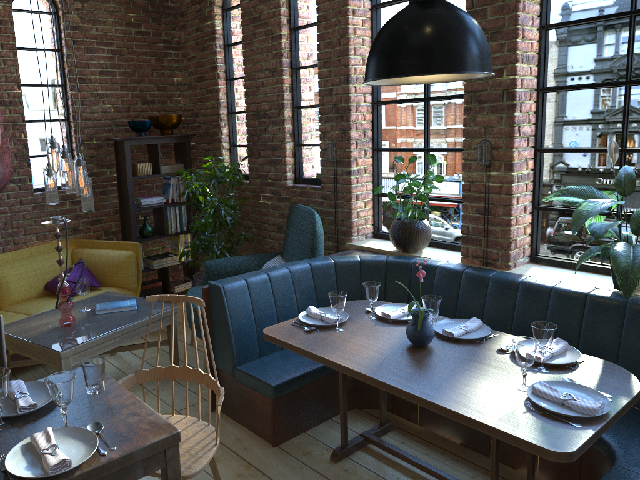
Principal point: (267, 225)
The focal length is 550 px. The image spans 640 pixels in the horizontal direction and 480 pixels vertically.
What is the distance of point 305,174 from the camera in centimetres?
461

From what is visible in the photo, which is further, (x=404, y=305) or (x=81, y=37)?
(x=81, y=37)

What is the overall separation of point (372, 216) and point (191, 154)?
7.40 feet

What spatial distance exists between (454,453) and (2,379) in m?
2.20

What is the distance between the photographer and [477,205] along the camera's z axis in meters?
3.28

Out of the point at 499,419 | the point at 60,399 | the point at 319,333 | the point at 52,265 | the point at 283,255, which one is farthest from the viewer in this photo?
the point at 52,265

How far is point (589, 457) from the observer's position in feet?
7.85

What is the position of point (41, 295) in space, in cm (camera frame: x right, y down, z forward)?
(-192, 60, 468)

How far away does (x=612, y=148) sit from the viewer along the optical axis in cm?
274

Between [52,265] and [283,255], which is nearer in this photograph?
[283,255]

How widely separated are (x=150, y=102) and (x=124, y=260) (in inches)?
67.1

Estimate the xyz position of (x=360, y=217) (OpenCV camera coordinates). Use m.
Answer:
(0.70, -0.06, 4.16)

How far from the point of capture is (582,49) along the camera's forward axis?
9.79 feet

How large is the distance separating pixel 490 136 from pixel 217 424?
218 cm

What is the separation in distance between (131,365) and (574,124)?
332 centimetres

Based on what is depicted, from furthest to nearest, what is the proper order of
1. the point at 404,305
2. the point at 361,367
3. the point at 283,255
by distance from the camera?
the point at 283,255, the point at 404,305, the point at 361,367

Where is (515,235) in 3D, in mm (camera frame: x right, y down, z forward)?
(1435, 55, 3183)

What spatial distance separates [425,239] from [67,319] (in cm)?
237

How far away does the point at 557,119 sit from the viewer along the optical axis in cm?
314

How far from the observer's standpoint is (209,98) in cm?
530

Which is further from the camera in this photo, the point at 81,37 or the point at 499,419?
the point at 81,37

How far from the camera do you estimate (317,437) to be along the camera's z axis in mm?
3039

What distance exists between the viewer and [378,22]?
3.99 m
